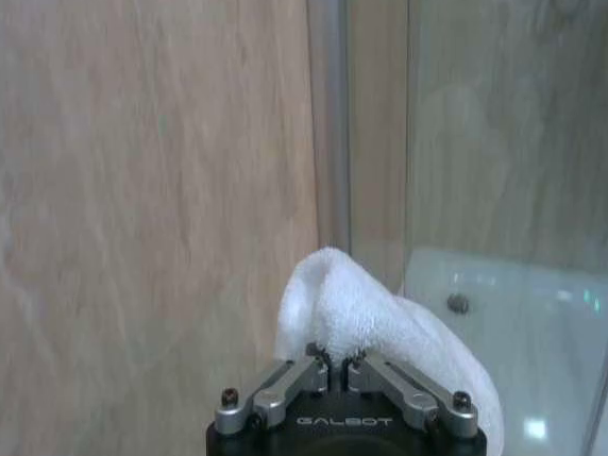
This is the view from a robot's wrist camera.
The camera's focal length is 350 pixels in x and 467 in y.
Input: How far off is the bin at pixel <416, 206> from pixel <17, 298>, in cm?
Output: no bin visible
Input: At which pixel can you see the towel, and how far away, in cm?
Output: <381, 335>, 16.8 centimeters
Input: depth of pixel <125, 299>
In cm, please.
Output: 23.8 centimeters
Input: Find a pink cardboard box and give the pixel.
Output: not in view
